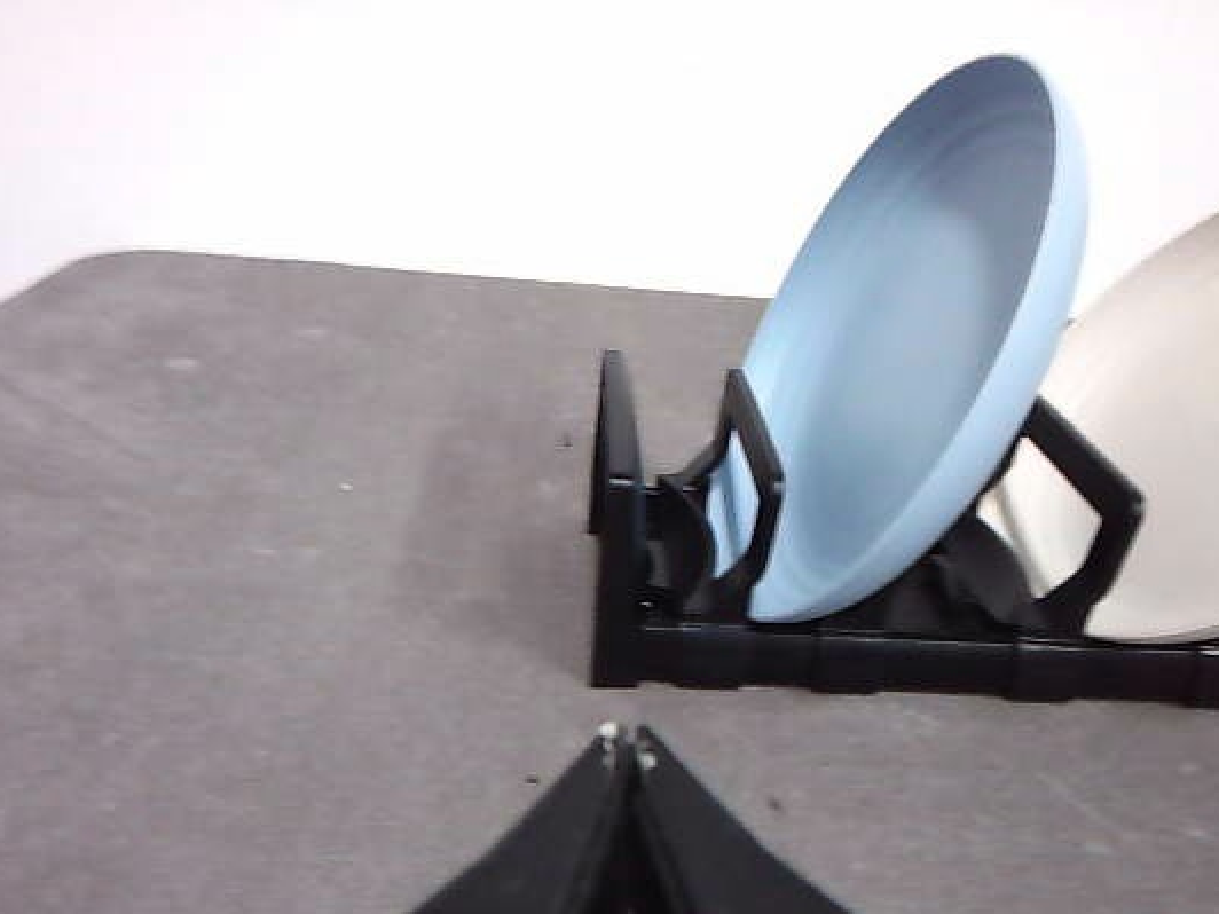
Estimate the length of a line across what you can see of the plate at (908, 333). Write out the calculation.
Actual size ≈ 17.8 cm
Opposite edges: (756, 617), (1049, 85)
Apparent size = √((1049 − 756)² + (617 − 85)²) = 607 px
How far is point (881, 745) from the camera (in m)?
0.341
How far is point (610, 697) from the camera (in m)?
0.352
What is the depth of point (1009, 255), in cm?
32.0
